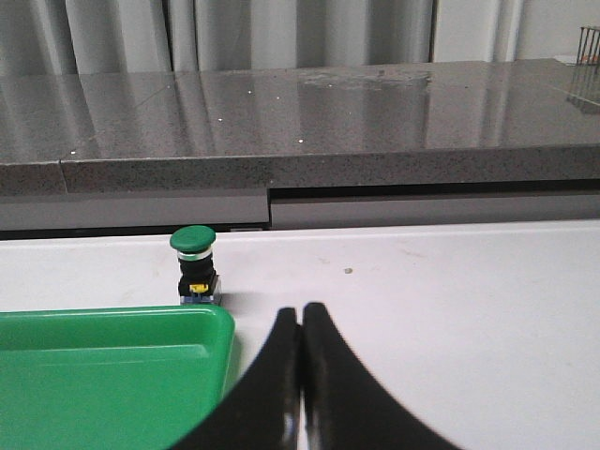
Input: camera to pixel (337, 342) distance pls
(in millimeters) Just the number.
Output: 92
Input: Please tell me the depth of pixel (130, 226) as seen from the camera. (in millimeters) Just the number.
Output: 568
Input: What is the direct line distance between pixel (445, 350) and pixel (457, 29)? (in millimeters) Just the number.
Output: 872
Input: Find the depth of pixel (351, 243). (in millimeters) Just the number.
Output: 529
